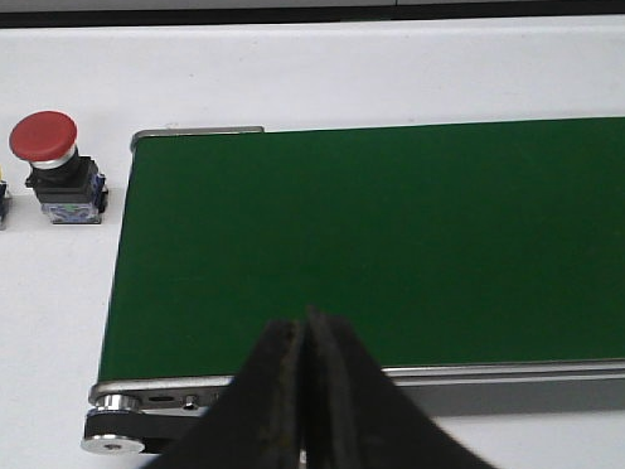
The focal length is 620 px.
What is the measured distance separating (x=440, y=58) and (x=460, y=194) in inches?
7.97

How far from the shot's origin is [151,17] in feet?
1.732

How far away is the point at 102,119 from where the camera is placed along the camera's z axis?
466mm

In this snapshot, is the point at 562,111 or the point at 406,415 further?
the point at 562,111

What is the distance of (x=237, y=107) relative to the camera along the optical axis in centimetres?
47.3

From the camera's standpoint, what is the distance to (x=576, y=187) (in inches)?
13.59

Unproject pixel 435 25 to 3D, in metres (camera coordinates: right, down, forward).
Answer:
(0.105, -0.178, 0.526)

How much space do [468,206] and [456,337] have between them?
3.09 inches

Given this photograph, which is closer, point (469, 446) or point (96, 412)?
point (96, 412)

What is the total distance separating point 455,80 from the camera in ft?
1.605

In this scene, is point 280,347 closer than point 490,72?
Yes

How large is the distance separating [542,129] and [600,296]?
4.35 inches

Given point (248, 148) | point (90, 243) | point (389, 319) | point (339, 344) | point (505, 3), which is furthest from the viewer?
point (505, 3)

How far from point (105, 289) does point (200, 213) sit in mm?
97

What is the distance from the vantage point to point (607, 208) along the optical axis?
337 mm

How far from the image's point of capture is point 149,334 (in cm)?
29.7

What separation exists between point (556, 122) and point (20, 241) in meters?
0.346

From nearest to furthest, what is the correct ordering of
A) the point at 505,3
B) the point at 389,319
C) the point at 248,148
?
the point at 389,319 < the point at 248,148 < the point at 505,3

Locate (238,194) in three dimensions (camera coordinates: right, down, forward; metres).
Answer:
(-0.041, -0.022, 0.344)

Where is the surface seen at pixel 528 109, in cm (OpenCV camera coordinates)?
(16.4, -9.5, 47.1)

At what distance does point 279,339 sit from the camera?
10.8 centimetres

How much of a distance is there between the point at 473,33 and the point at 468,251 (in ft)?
0.890

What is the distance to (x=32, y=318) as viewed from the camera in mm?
376
